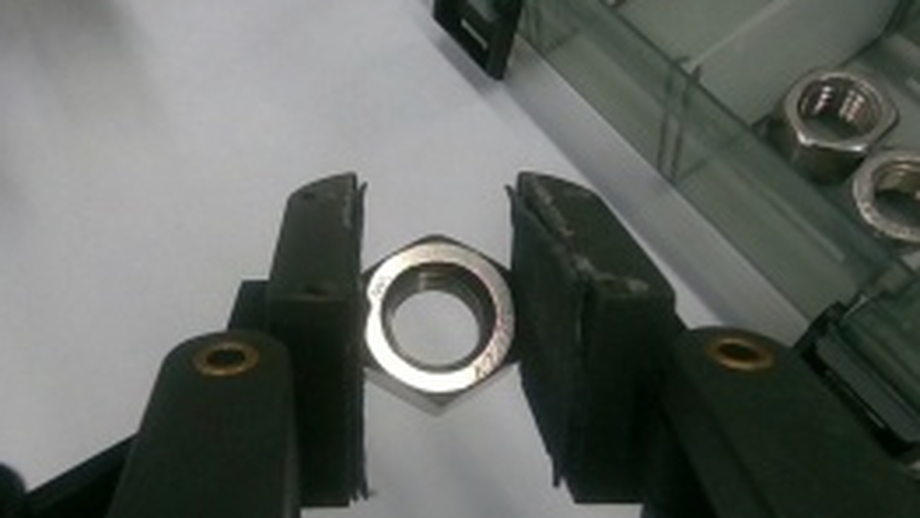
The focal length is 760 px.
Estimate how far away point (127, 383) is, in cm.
18.4
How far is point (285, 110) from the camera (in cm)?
20.8
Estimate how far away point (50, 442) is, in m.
0.182
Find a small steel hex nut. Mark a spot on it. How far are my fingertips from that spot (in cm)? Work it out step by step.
Where the fingertips would meet: at (443, 306), depth ≈ 11.2 cm
Small steel hex nut: at (432, 267), depth ≈ 9.5 cm
Ahead = object depth − fingertip depth = 9.5 − 11.2 = -1.7 cm
Right of the fingertips ≈ -0.3 cm
Down from the fingertips ≈ -0.6 cm
Distance = √(ahead² + right² + down²) = √((-1.7)² + (-0.3)² + (-0.6)²) = 1.8 cm
